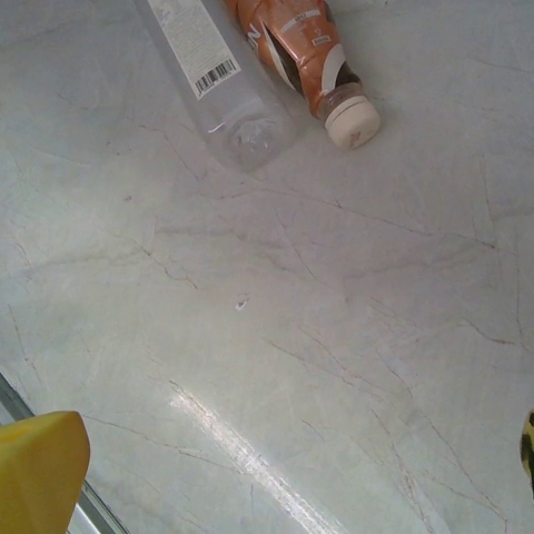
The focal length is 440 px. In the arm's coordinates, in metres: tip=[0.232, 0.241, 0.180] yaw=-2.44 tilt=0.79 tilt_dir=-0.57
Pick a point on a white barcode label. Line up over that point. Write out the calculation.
White barcode label: pixel (201, 50)
Spot straight below the gripper: (389, 410)
Error right in the picture ≈ -0.096 m
Error up in the picture ≈ 0.221 m
Picture right, in the arm's axes = (cos(yaw), sin(yaw)) = (cos(-2.44), sin(-2.44)) = (-0.764, -0.645)
Picture up, in the arm's axes = (-sin(yaw), cos(yaw)) = (0.645, -0.764)
Move = error right × picture right + error up × picture up = -0.096 × (-0.764, -0.645) + 0.221 × (0.645, -0.764) = (0.216, -0.107) m
Target = tip + move = (0.232, 0.241) + (0.216, -0.107) = (0.448, 0.134) m
Length of the move = √(0.216² + (-0.107)²) = 0.241 m
Already lined up (within 0.02 m)? 0.241 ≥ 0.02, so no
